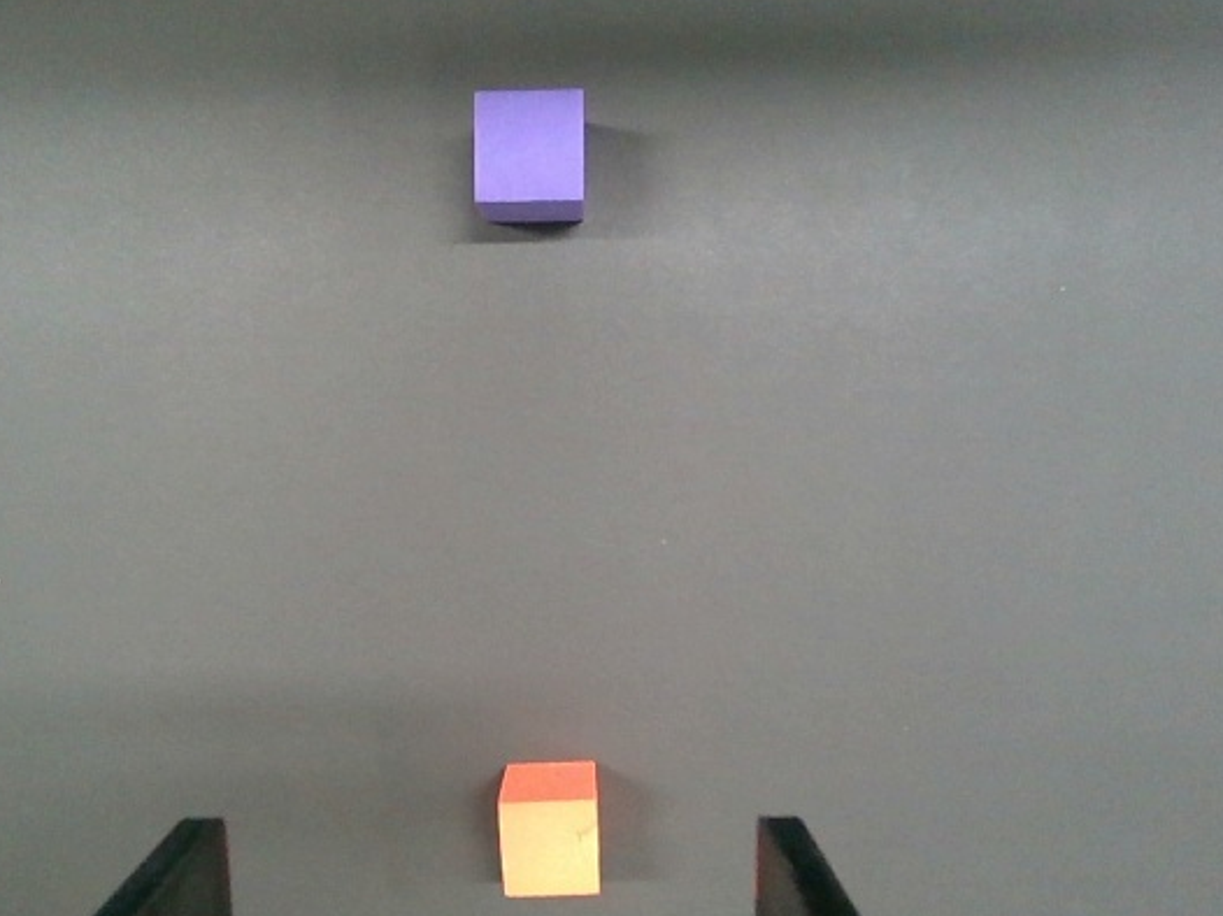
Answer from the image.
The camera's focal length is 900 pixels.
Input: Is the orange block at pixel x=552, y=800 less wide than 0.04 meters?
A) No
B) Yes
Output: A
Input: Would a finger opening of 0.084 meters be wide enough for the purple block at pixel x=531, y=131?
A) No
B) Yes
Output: B
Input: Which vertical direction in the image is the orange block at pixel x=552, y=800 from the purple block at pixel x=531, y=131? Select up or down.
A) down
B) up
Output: A
